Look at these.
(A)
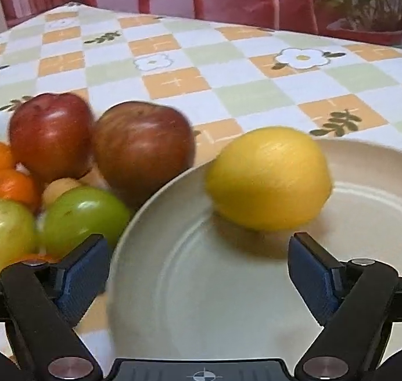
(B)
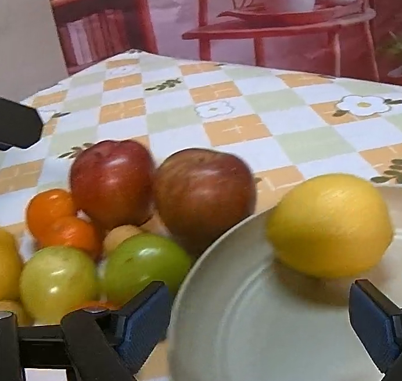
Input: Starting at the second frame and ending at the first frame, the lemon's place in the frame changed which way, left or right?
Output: left
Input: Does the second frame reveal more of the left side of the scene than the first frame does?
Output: yes
